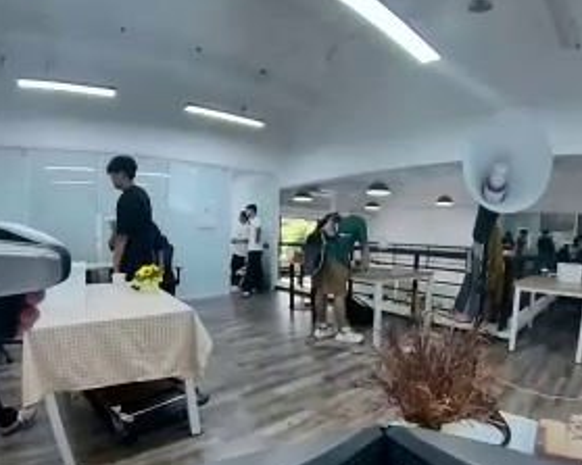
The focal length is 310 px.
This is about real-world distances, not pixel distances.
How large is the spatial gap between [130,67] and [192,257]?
3244 mm

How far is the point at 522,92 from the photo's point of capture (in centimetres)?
274.1

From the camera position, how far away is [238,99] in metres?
5.80

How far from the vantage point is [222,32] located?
395.0cm

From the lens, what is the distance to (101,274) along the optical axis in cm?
481.2

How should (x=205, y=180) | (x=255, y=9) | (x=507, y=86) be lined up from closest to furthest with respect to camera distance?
(x=507, y=86) < (x=255, y=9) < (x=205, y=180)

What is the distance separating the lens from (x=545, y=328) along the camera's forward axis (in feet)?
10.18

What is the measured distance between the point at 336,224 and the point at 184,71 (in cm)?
363.3

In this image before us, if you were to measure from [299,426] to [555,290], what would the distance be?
2549mm

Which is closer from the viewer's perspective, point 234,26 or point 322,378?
point 322,378

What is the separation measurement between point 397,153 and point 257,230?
3.08 m

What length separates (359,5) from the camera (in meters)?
2.00

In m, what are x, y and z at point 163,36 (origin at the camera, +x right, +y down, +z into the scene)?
(-1.780, -2.578, 4.029)

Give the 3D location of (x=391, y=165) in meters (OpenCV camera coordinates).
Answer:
(1.365, -0.969, 4.297)

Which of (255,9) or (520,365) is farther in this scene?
(255,9)

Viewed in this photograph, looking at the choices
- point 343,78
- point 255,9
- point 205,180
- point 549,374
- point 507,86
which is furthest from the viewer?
point 205,180

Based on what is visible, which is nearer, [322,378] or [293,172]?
[322,378]

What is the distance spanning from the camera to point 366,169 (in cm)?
469.8

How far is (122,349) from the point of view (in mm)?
1496

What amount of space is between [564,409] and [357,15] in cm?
433.5

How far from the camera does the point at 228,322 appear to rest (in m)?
4.24

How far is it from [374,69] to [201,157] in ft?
10.95

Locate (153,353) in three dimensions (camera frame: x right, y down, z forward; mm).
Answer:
(-731, 593, 1578)
